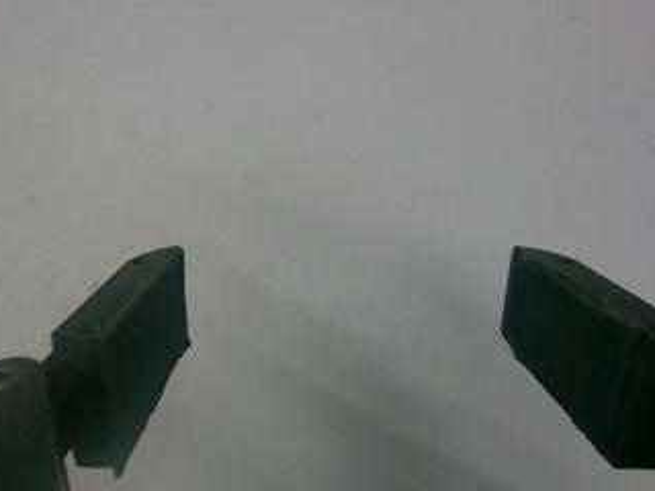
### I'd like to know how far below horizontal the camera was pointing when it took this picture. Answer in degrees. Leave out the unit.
60

